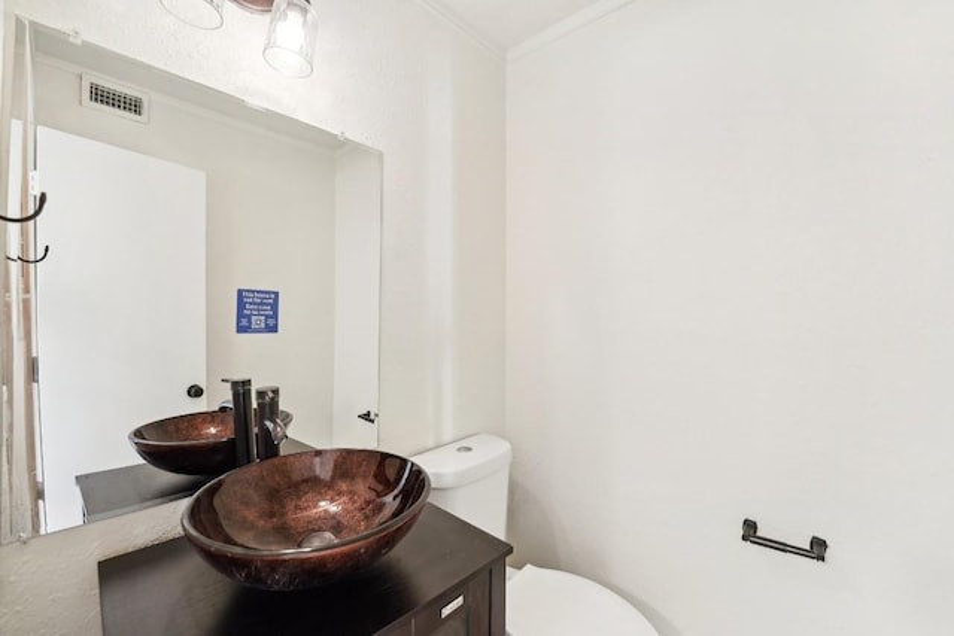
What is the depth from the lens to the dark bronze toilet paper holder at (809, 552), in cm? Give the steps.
Edge pixels: (741, 529), (826, 551)
Real size across the line of sight: about 23.3 cm
Size in the image = sqrt((826 - 741)^2 + (551 - 529)^2) = 88 px
Focal length: about 420 px
Depth = focal length * real size / size in the image = 420 * 23.3 / 88 = 111.2 cm
